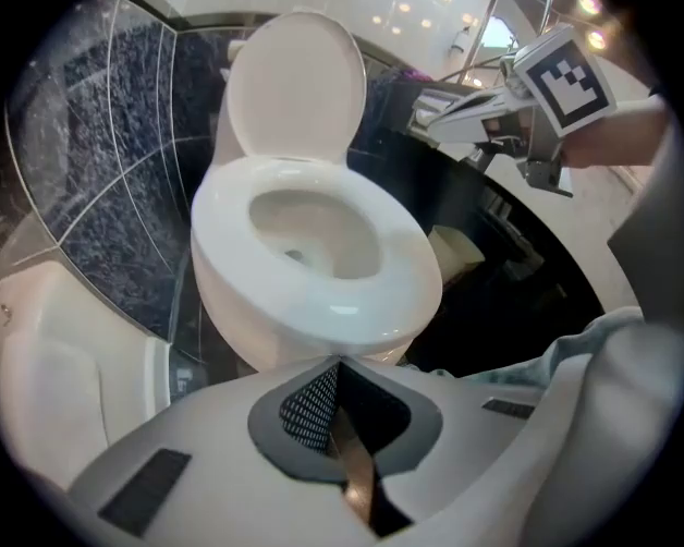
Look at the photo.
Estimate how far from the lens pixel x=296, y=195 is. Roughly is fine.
37 cm
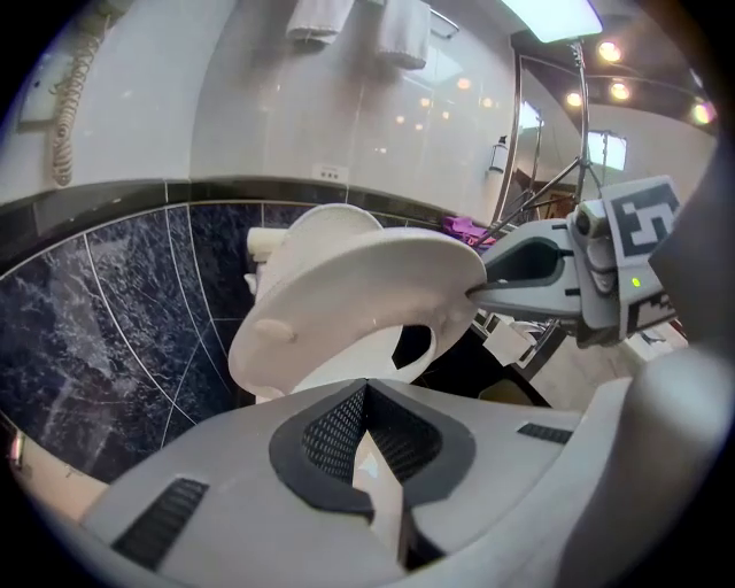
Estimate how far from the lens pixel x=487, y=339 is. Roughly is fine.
42 cm
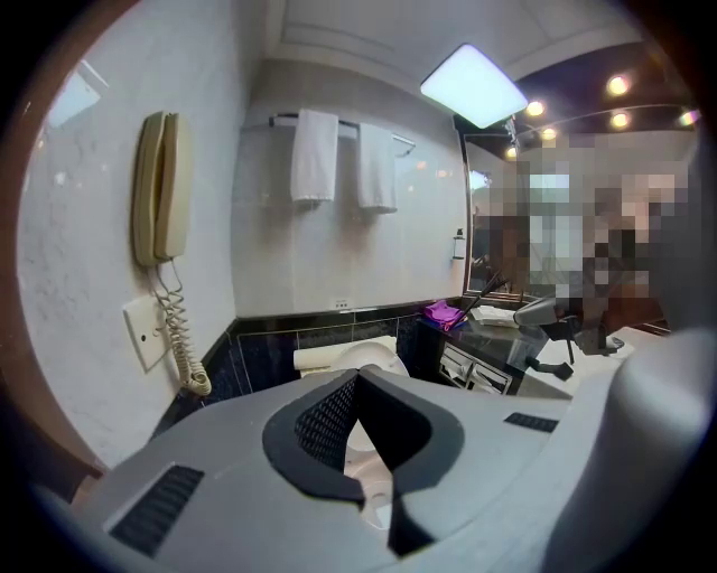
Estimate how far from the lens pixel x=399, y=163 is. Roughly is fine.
67 cm
